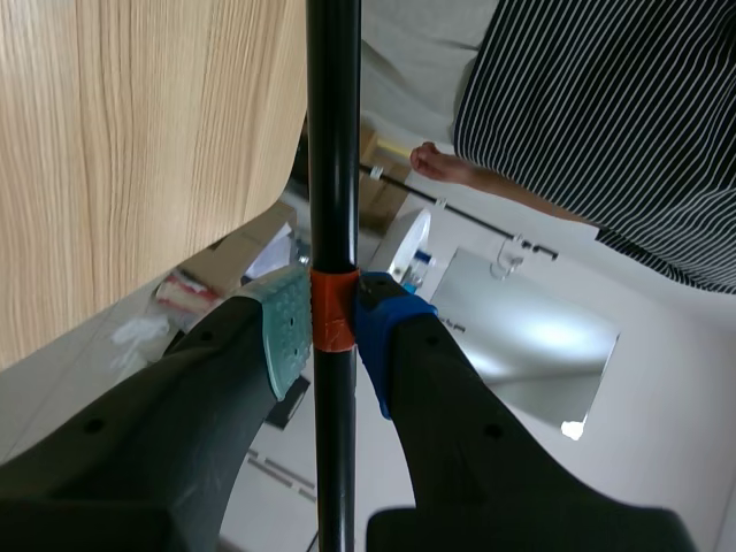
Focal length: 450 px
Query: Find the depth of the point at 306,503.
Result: 90.0in
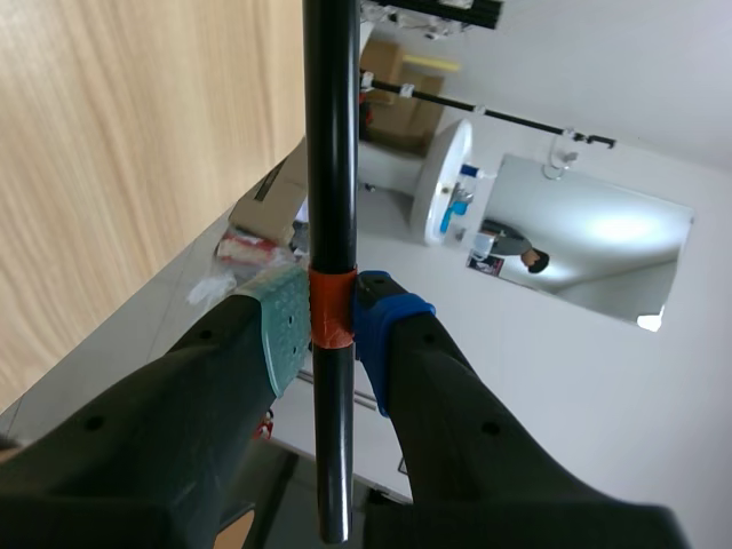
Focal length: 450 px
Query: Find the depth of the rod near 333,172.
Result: 4.2in
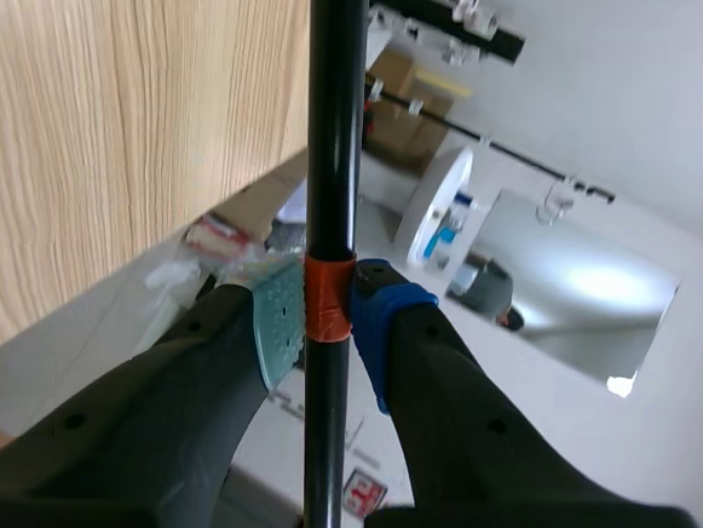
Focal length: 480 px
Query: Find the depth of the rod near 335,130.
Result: 4.0in
